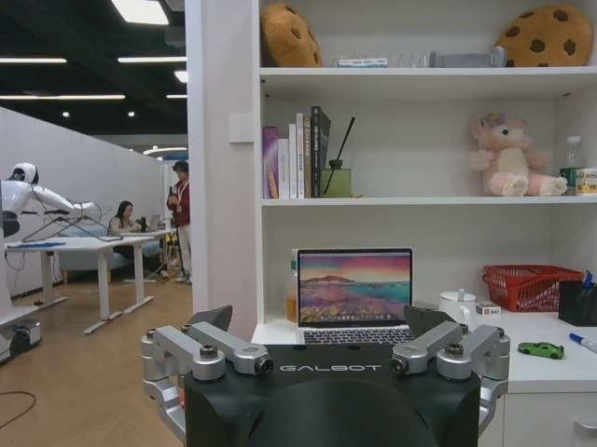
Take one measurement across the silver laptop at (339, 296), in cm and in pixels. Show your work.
Physical size ~ 29.8 cm
Edges: (298, 297), (412, 295)
Size in the image = sqrt((412 - 298)**2 + (297 - 295)**2) = 114 px
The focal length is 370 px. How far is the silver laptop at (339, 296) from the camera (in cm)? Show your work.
Depth = focal length * physical size / size in the image = 370 * 29.8 / 114 = 96.7 cm
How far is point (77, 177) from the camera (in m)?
4.714
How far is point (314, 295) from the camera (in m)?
0.950
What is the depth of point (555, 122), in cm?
121.7
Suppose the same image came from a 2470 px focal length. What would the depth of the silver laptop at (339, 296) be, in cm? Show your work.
Depth = focal length * physical size / size in the image = 2470 * 29.8 / 114 = 645.7 cm
